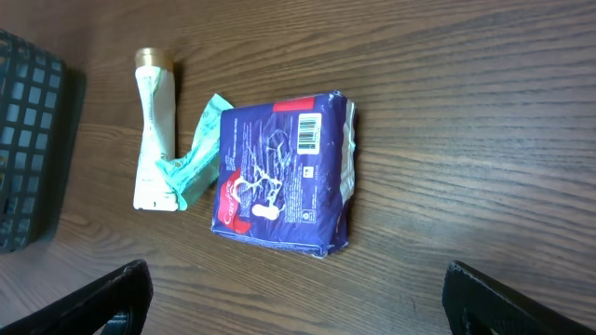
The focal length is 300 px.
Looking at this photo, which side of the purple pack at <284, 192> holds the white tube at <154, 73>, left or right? left
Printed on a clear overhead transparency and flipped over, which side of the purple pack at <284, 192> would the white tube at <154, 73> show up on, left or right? right
